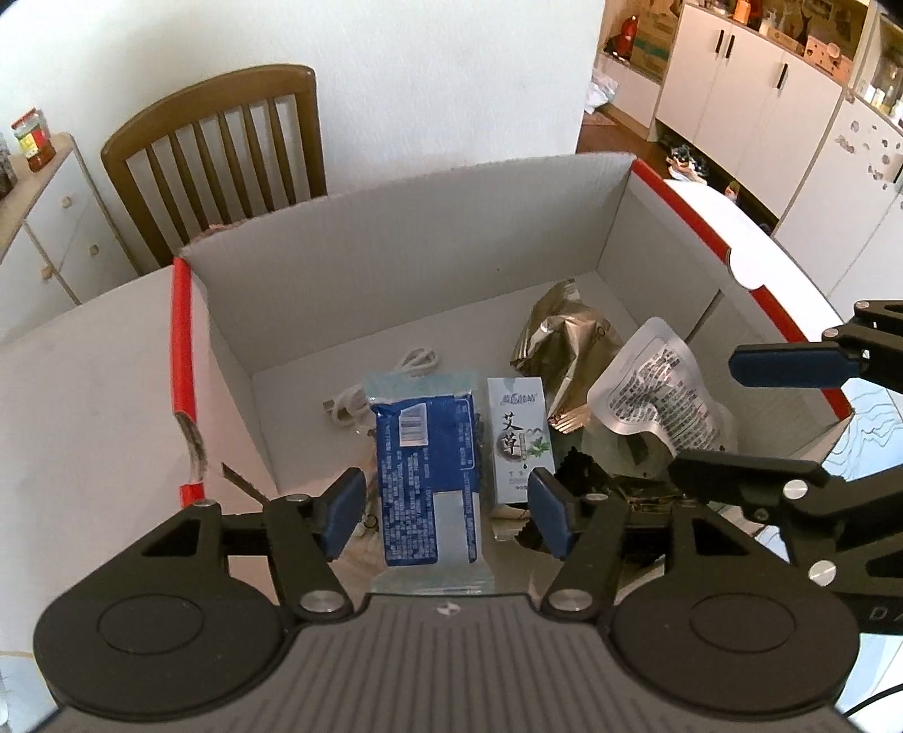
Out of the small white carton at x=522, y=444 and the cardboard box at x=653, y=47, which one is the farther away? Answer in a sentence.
Measured from the camera, the farther of the small white carton at x=522, y=444 and the cardboard box at x=653, y=47 is the cardboard box.

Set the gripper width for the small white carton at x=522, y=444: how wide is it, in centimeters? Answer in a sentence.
The physical width of the small white carton at x=522, y=444 comes out to 3.0 cm.

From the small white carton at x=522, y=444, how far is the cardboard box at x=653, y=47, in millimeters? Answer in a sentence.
From the small white carton at x=522, y=444 to the cardboard box at x=653, y=47 it is 2673 mm.

